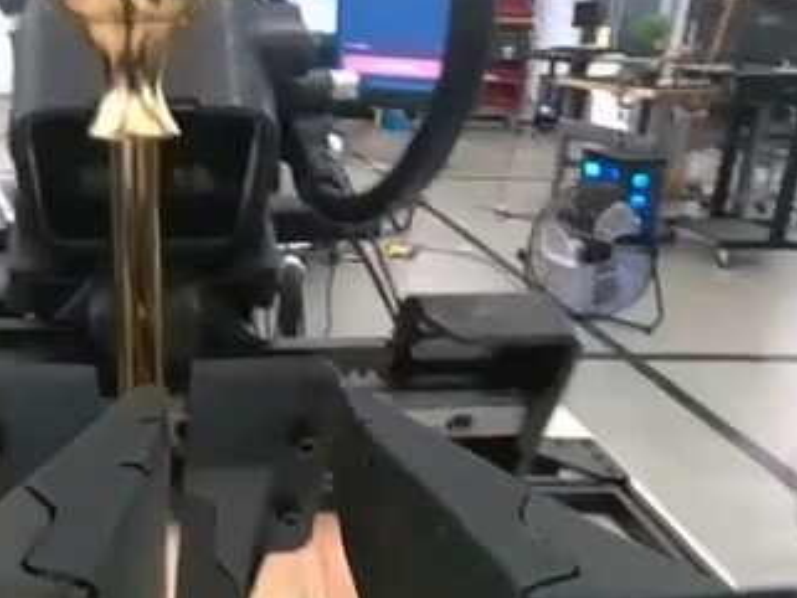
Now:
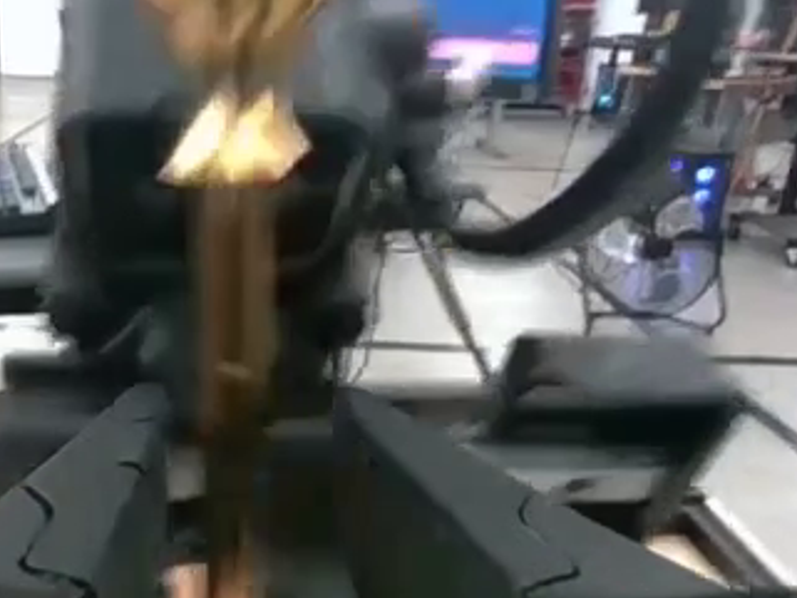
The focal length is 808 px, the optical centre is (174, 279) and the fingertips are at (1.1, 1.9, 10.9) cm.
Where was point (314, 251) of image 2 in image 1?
[231, 231]
